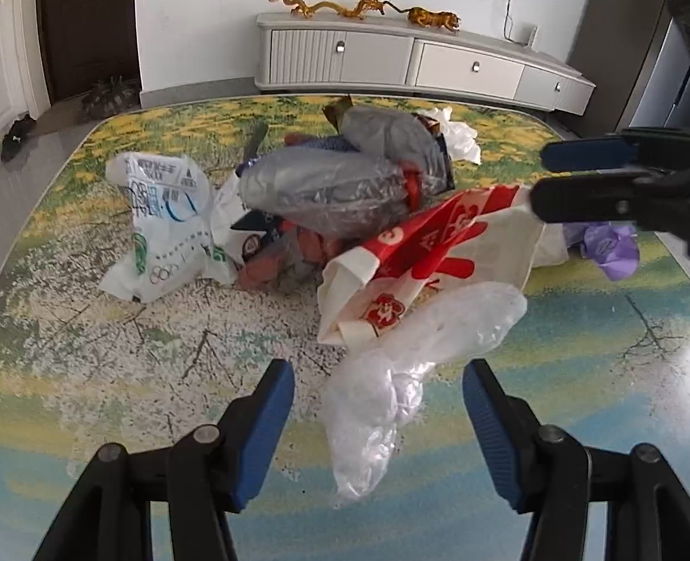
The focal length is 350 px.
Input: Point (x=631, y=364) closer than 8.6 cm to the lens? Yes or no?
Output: no
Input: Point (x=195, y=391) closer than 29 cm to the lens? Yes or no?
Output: yes
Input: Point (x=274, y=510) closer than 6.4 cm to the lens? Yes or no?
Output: no
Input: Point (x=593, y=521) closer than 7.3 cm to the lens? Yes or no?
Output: no
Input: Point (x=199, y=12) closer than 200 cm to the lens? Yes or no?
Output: yes
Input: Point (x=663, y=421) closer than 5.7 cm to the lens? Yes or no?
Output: no
